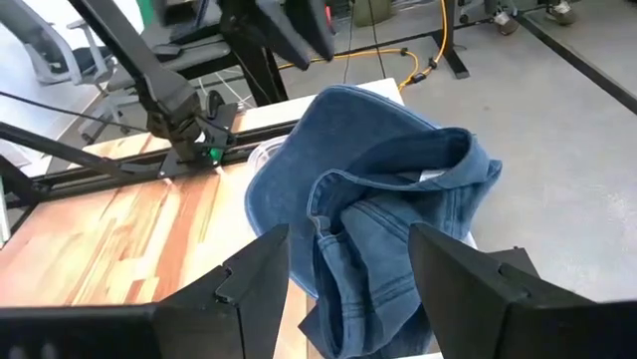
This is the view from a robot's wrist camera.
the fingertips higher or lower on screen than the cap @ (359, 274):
higher
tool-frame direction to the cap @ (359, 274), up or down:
down
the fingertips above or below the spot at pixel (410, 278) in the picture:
above
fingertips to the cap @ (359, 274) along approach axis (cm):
11
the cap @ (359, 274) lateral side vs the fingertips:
right
